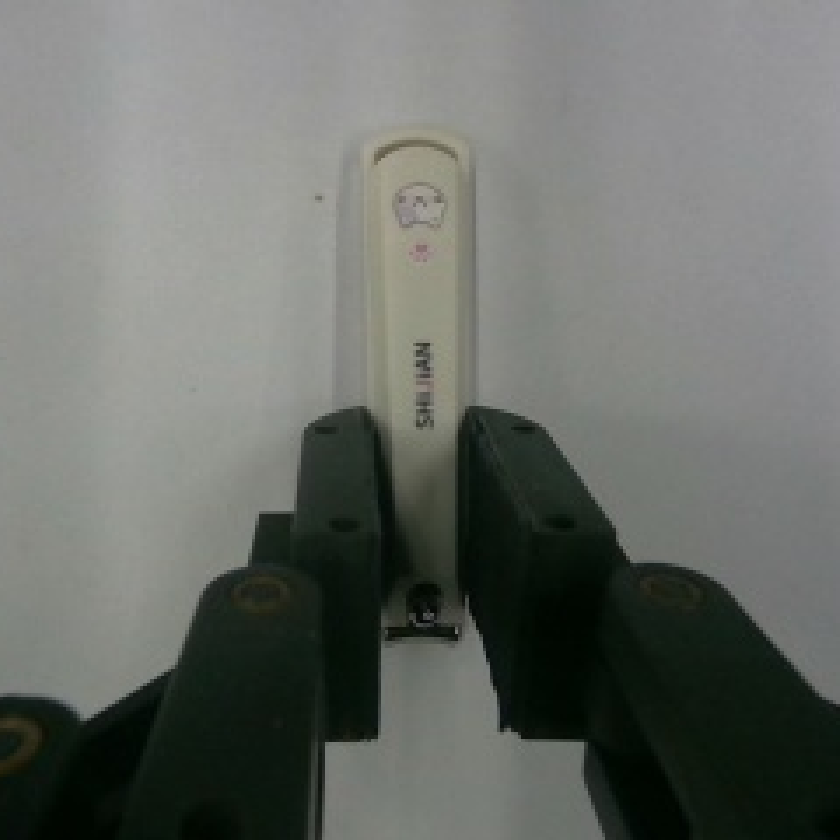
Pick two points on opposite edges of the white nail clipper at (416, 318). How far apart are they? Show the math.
Actual size ~ 6.2 cm
Endpoints: (416, 131), (416, 635)
Size in pixels = 635 - 131 = 504 px
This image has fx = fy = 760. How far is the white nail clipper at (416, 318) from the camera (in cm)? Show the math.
Depth = focal length * actual size / size in pixels = 760 * 6.2 / 504 = 9.3 cm
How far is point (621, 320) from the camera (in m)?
0.11
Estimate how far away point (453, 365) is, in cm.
8.9
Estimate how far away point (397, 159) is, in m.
0.09
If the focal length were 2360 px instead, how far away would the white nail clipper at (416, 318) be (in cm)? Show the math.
Depth = focal length * actual size / size in pixels = 2360 * 6.2 / 504 = 29.0 cm
